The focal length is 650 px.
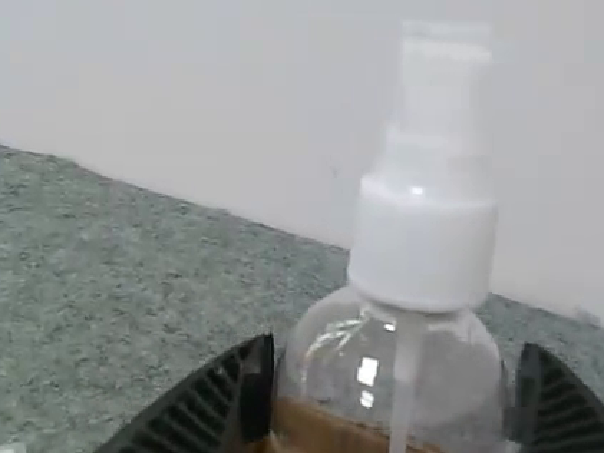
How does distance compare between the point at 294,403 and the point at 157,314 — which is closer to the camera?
the point at 294,403

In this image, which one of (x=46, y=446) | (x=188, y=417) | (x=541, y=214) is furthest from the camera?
(x=541, y=214)

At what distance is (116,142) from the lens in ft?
1.264

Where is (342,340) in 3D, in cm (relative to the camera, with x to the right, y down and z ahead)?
(0.7, 2.0, 11.4)

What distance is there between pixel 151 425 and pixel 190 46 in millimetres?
276

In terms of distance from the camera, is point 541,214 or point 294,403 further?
point 541,214

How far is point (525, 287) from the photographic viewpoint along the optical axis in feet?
1.043

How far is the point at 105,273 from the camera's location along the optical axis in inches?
12.14

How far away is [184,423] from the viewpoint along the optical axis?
0.103 m

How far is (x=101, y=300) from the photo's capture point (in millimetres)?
290

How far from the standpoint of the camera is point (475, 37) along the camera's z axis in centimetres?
28.4

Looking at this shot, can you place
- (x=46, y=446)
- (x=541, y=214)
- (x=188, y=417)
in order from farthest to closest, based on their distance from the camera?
1. (x=541, y=214)
2. (x=46, y=446)
3. (x=188, y=417)

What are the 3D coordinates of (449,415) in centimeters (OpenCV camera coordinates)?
(2.5, 3.2, 10.8)

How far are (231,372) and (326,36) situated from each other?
22.8 centimetres

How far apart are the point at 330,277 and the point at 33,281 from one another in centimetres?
13.5

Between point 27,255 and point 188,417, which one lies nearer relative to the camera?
point 188,417

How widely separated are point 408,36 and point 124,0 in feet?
0.511

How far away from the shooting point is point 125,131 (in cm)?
38.0

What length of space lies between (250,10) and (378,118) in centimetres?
8.3

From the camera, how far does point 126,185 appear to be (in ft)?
1.272

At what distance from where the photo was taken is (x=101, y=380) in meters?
0.246

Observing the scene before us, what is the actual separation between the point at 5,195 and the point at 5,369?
14.5 cm

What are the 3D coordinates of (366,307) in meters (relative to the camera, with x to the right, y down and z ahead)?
(0.011, 0.014, 0.113)
